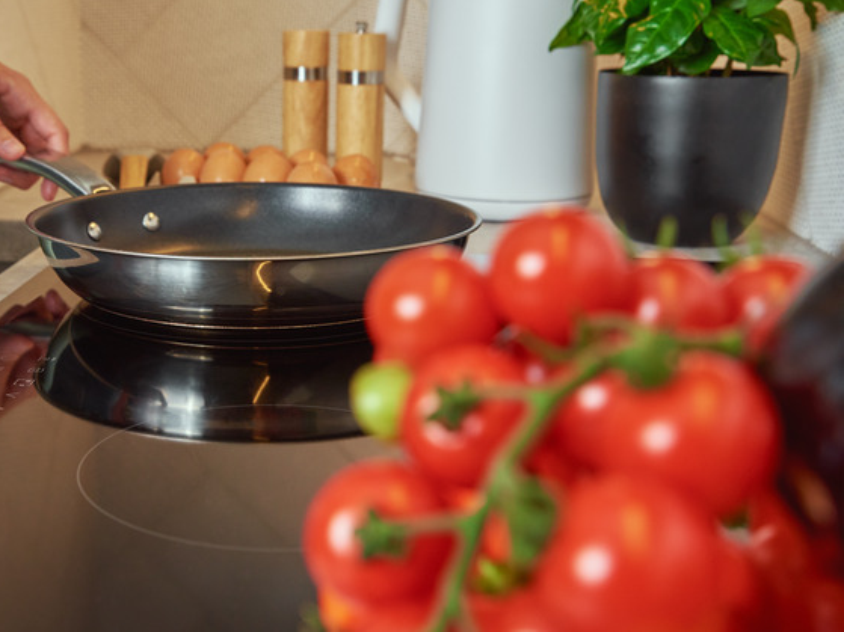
[request] Looking at the green tomato at (379, 397), how wide is it?
[reply] 23 mm
[request] Does the black plant pot fit in 70 mm of space side to side?
A: No
B: Yes
[reply] A
